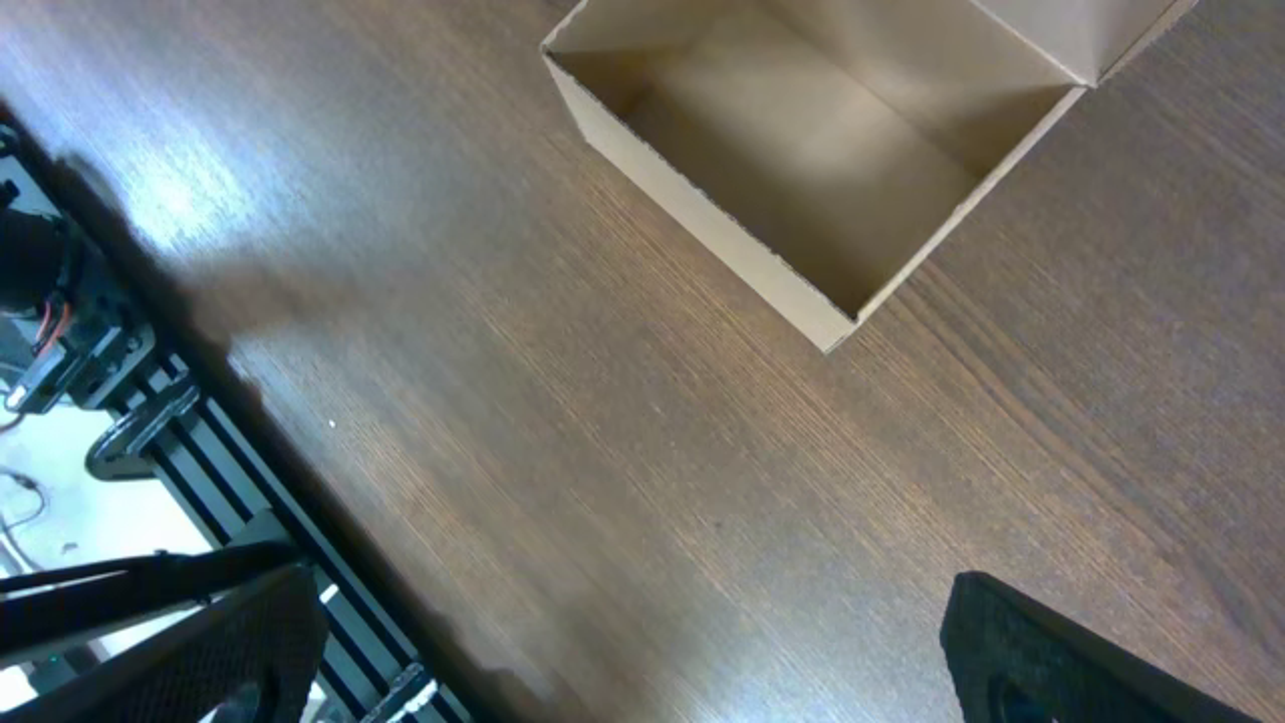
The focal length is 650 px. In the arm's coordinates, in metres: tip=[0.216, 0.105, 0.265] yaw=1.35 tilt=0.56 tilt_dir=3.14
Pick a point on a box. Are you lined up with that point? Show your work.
Box: at (818, 123)
Spot straight below the gripper: (702, 478)
Offset right in the image ≈ 0.068 m
Offset up in the image ≈ 0.205 m
Image right, in the arm's axes = (cos(yaw), sin(yaw)) = (cos(1.35), sin(1.35)) = (0.219, 0.976)
Image up, in the arm's axes = (-sin(yaw), cos(yaw)) = (-0.976, 0.219)
Move = offset right × image right + offset up × image up = 0.068 × (0.219, 0.976) + 0.205 × (-0.976, 0.219) = (-0.185, 0.111) m
Goal = tip + move = (0.216, 0.105) + (-0.185, 0.111) = (0.031, 0.216) m
Length of the move = √((-0.185)² + 0.111²) = 0.216 m
Lined up (within 0.02 m)? 0.216 ≥ 0.02, so no
